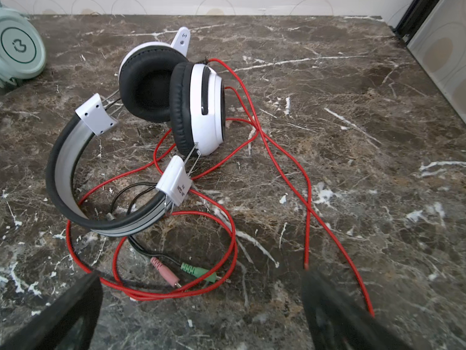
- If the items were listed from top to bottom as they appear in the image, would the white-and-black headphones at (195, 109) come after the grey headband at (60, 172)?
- no
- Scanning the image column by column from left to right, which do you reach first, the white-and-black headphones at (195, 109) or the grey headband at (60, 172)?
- the grey headband
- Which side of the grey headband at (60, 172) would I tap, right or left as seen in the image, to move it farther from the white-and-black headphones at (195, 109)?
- right
